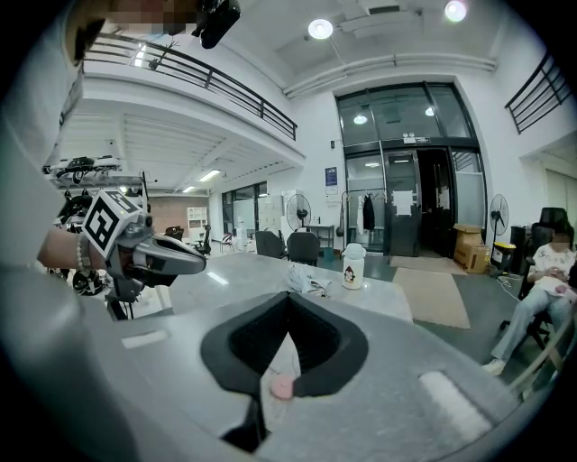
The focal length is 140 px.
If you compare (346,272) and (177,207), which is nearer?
(346,272)

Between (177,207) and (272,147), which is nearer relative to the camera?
(272,147)

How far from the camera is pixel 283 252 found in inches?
80.24

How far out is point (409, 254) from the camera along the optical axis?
99.39 inches

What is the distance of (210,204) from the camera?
16.738 ft

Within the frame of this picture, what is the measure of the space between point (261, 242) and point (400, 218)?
9.939ft

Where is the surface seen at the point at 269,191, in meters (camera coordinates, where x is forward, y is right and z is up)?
(4.247, -0.649, 1.102)

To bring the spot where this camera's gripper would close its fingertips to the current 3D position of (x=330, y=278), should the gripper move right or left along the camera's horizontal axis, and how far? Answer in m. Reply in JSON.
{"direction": "right", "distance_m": 0.205}

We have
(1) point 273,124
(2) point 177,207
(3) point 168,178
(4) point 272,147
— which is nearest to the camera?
(4) point 272,147

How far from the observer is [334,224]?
319.6 cm

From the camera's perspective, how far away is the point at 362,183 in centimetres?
302.8

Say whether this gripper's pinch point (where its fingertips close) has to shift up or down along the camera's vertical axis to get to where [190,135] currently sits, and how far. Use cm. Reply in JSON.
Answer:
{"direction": "up", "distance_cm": 172.1}

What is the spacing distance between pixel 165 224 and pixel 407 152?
7.99 m

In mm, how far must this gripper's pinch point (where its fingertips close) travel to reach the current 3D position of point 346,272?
489

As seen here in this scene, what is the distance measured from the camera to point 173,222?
448.1cm

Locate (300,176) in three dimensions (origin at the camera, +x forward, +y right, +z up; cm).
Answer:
(358.4, 30.8, 136.2)

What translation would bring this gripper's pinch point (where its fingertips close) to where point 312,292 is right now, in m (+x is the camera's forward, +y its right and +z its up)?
(0.306, 0.082, -0.164)

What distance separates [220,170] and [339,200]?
10.267 feet

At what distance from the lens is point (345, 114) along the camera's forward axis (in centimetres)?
296.5

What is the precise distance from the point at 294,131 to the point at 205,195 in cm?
426.3

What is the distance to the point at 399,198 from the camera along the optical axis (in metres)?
2.56

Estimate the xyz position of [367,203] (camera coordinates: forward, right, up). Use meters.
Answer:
(2.532, 1.590, 0.462)

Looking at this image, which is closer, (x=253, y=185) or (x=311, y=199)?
(x=311, y=199)

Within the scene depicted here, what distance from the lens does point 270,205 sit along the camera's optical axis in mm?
3774

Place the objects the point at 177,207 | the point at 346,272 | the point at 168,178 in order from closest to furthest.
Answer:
1. the point at 346,272
2. the point at 168,178
3. the point at 177,207

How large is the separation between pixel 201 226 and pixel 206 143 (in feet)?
12.30

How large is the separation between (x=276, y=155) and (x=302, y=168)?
3.121 ft
